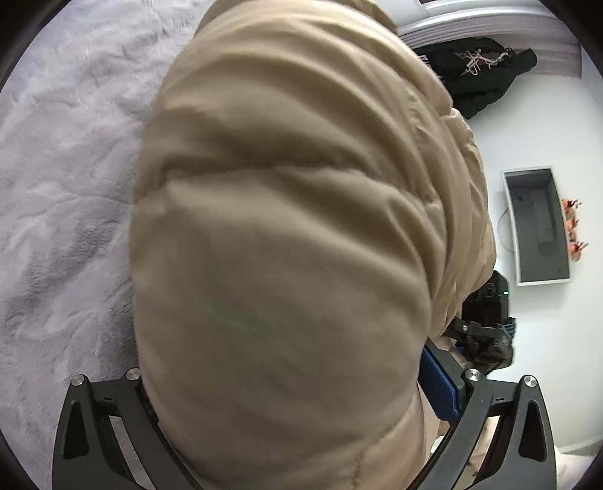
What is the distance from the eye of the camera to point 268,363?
5.2cm

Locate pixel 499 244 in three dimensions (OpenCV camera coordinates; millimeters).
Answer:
(1268, -67, 1109)

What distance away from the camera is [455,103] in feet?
3.853

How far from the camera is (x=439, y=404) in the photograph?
64mm

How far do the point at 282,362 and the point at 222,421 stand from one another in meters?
0.028

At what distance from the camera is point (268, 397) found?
0.052 meters

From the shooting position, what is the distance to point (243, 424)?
0.168 feet

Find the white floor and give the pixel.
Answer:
(547, 113)

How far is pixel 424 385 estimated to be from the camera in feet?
0.264

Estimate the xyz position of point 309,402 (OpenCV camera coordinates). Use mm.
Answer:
(2, 39, 53)

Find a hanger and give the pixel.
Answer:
(475,62)

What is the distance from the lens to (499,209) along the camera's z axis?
1.115 m

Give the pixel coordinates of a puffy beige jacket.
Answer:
(294, 211)

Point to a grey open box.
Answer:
(539,226)

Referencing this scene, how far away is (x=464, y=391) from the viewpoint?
56 mm

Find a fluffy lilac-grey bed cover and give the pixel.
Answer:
(57, 189)
